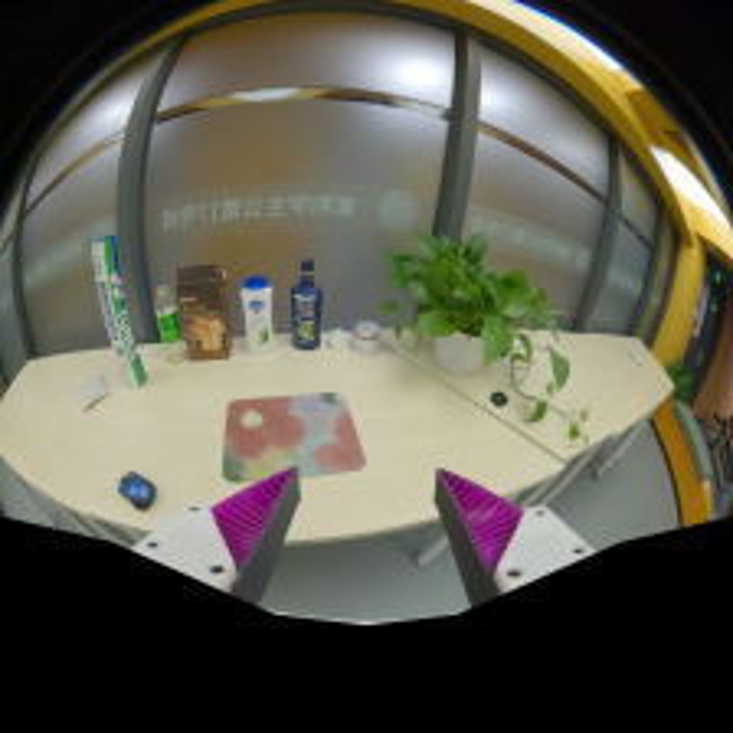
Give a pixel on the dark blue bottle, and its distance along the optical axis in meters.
305,309, 0.694 m
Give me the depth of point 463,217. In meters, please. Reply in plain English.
From the viewpoint of this photo, point 463,217 is 0.744 m away.
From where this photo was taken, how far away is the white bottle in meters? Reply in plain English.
Seen from the camera, the white bottle lies at a depth of 0.659 m.
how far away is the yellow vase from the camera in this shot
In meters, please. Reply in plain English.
I can't see the yellow vase here.
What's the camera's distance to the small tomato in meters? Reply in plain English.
There isn't a small tomato in this view.
